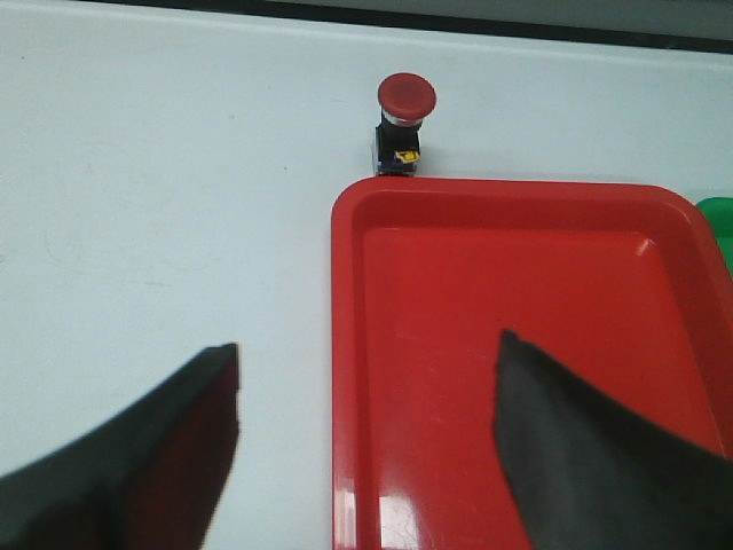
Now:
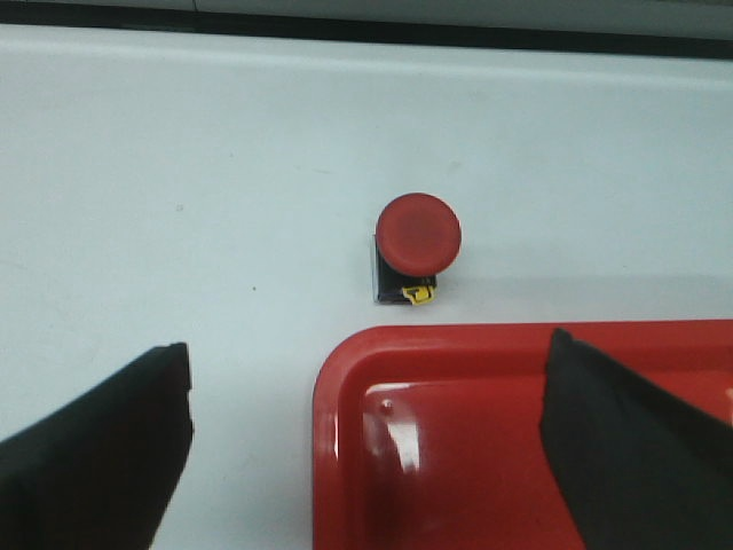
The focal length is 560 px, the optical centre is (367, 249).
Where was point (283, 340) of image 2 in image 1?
[307, 201]
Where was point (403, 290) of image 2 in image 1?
[396, 153]
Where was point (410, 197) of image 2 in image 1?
[402, 74]
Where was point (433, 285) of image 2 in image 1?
[418, 152]
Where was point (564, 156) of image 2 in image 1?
[515, 97]
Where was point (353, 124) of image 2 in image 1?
[358, 72]
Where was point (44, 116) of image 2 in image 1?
[134, 58]
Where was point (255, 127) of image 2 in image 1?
[287, 71]
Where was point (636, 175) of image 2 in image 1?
[569, 110]
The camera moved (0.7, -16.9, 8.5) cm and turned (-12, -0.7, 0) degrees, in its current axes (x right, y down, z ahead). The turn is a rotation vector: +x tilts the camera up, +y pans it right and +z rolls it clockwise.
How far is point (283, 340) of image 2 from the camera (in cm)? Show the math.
In image 1: (307, 201)
Lens distortion: small
Corrected for the turn = (307, 201) rotated by (12, 0.7, 0) degrees = (312, 79)
Disparity in y = 79 − 340 = -261 px
Pixels from centre = 79 − 249 = -170 px
Depth = (focal length × move down − pixels from centre × move ahead) / disparity = (560 × (-16.9) − (-170) × 8.5) / (-261) = (-9464 − (-1445)) / (-261) = -8019 / (-261) = 30.7 cm
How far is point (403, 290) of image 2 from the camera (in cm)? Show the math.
In image 1: (396, 153)
Lens distortion: small
Corrected for the turn = (396, 153) rotated by (12, 0.7, 0) degrees = (405, 26)
Disparity in y = 26 − 290 = -264 px
Pixels from centre = 26 − 249 = -223 px
Depth = (focal length × move down − pixels from centre × move ahead) / disparity = (560 × (-16.9) − (-223) × 8.5) / (-264) = (-9464 − (-1895.5)) / (-264) = -7568.5 / (-264) = 28.7 cm
